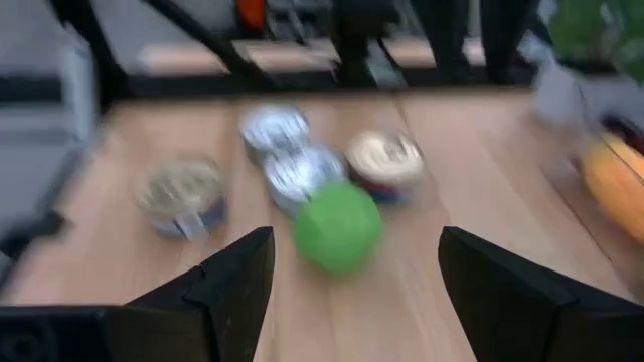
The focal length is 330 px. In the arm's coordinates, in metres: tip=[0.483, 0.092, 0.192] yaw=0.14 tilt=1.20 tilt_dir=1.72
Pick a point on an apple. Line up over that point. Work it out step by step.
Apple: at (338, 228)
Going straight down, the gripper lands: below the image
Gap right in the image ≈ 0.000 m
Gap up in the image ≈ 0.102 m
Image right, in the arm's axes = (cos(yaw), sin(yaw)) = (cos(0.14), sin(0.14)) = (0.990, 0.140)
Image up, in the arm's axes = (-sin(yaw), cos(yaw)) = (-0.140, 0.990)
Move = gap right × image right + gap up × image up = 0.000 × (0.990, 0.140) + 0.102 × (-0.140, 0.990) = (-0.014, 0.101) m
Target = tip + move = (0.483, 0.092) + (-0.014, 0.101) = (0.469, 0.193) m
Distance to move = √((-0.014)² + 0.101²) = 0.102 m
Lined up to begin with (within 0.02 m)? 0.102 ≥ 0.02, so no
